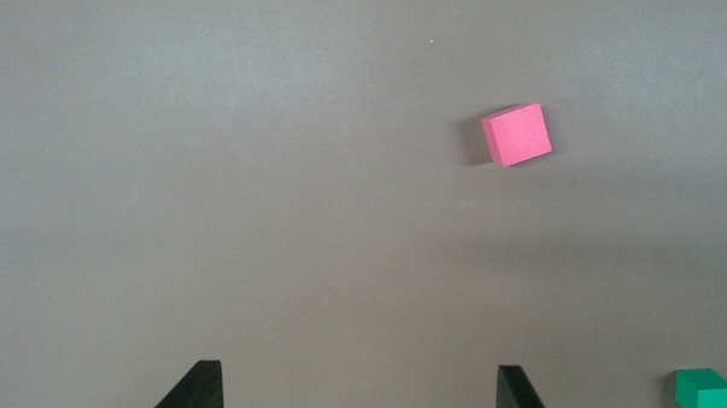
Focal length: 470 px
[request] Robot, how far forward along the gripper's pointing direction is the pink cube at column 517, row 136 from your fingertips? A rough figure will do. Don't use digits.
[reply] Fifteen inches
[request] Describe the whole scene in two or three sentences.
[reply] A plain grey surface is seen from above, with a pink cube in the upper right and a green block partly cut off at the bottom right corner. Two dark gripper fingers poke in from the bottom edge. The rest of the surface is almost empty.
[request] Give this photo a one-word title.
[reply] Blocks
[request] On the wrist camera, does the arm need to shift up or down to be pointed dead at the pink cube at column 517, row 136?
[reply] Up
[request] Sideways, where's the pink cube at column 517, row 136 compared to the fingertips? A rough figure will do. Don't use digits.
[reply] Right six inches
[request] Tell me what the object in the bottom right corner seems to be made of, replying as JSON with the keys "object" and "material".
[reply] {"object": "green block", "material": "painted wood or plastic"}
